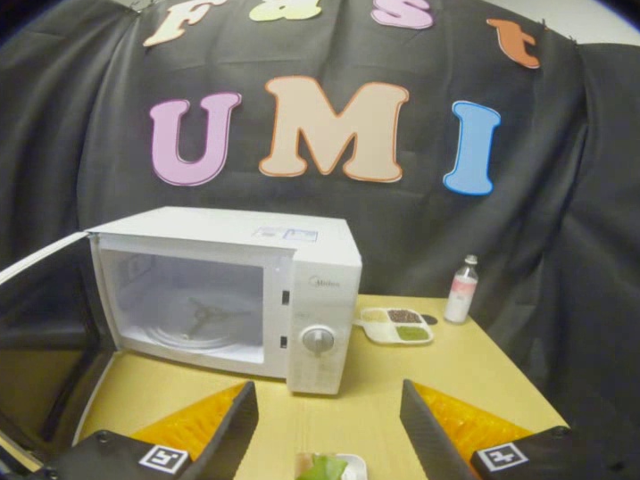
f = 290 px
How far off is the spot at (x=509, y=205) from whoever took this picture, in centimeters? roughly 69.4 cm
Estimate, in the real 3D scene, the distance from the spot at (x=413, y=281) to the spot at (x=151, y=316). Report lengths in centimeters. roughly 67.3 cm
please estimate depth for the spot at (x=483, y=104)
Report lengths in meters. roughly 0.615 m
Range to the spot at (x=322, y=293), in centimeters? roughly 33.0 cm
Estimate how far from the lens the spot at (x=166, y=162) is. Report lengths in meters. roughly 0.688 m
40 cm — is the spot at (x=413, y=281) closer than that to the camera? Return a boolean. false
